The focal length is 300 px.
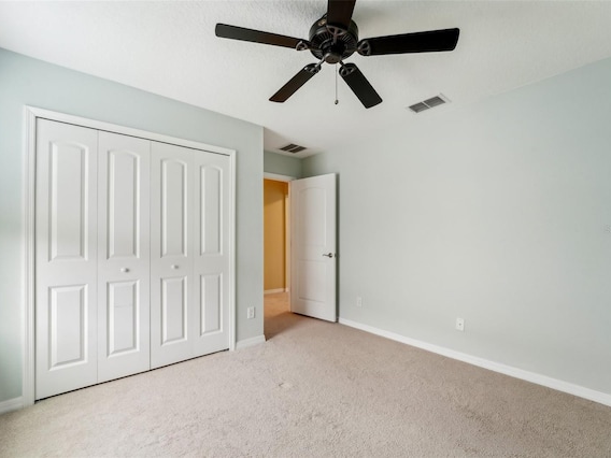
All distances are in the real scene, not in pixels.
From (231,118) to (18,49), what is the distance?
1635mm

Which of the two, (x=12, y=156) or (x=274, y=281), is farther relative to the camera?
(x=274, y=281)

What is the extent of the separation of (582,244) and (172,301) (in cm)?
337

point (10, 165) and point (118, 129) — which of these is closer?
point (10, 165)

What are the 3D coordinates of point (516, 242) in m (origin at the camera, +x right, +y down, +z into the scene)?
(1.82, 0.12, 2.63)

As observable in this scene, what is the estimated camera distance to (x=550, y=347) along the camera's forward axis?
8.01 feet

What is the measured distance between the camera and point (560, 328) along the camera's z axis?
7.87 ft

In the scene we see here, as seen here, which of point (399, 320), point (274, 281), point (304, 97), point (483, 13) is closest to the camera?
point (483, 13)

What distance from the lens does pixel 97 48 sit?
79.2 inches

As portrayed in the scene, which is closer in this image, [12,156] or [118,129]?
[12,156]

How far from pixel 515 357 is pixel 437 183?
5.68 ft

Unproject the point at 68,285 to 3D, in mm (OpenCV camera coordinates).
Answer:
(-1766, 420, 2187)

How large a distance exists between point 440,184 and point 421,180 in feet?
0.73

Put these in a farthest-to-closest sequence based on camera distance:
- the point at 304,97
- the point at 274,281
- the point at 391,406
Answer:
1. the point at 274,281
2. the point at 304,97
3. the point at 391,406

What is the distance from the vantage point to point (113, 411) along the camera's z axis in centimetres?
198

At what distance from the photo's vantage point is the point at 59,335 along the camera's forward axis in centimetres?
216

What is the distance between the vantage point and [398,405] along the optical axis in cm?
211

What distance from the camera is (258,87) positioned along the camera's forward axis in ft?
8.24

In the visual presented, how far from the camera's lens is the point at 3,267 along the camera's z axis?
1.97 meters

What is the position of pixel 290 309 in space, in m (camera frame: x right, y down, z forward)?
(-0.23, 1.24, 4.64)

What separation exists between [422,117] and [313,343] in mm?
2703

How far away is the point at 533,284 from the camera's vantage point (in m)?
2.54

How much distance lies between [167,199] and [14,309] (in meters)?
1.29
